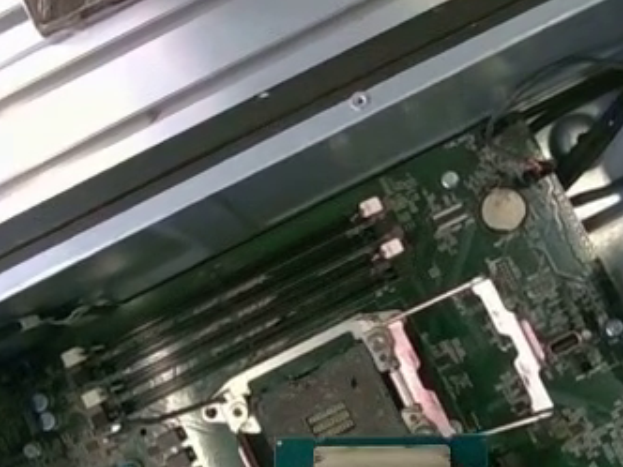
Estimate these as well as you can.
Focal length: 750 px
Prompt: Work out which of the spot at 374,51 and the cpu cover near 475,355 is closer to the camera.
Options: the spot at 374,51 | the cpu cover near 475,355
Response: the spot at 374,51

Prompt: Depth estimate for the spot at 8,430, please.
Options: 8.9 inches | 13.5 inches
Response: 13.5 inches

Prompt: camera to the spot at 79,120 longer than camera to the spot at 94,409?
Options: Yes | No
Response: Yes

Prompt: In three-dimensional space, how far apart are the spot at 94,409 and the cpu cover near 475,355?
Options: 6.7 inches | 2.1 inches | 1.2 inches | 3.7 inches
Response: 6.7 inches

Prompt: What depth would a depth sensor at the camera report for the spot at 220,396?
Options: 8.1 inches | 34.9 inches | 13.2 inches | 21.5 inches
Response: 13.2 inches

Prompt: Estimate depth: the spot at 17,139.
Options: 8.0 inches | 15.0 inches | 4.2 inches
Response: 15.0 inches

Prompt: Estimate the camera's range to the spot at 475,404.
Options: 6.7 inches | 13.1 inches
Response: 13.1 inches

